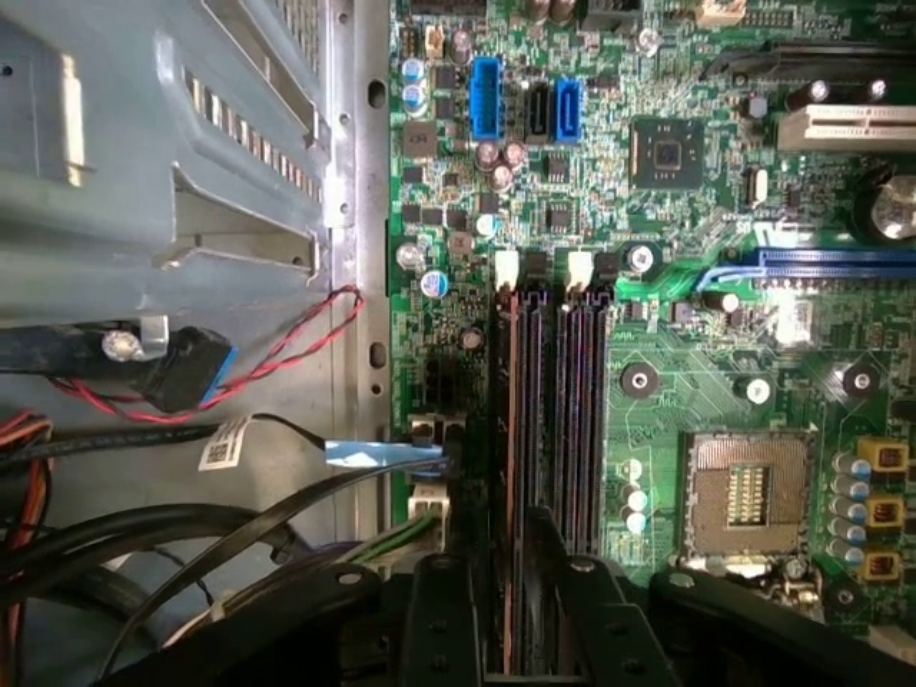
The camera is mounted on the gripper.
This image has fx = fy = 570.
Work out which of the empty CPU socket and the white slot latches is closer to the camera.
The white slot latches, by the look of it.
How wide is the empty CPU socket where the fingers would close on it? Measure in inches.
Close to 1.6 inches.
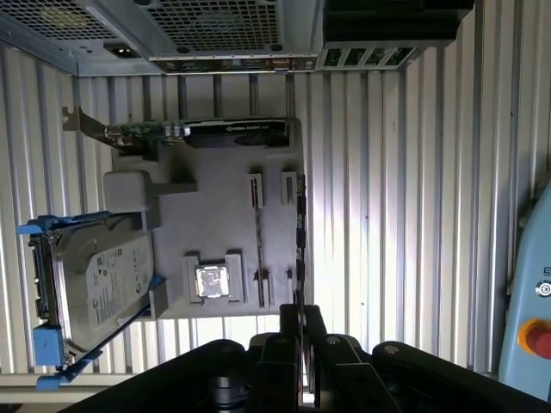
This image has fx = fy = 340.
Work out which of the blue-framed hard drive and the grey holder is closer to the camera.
The blue-framed hard drive, by the look of it.
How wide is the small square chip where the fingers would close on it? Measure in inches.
Close to 1.4 inches.
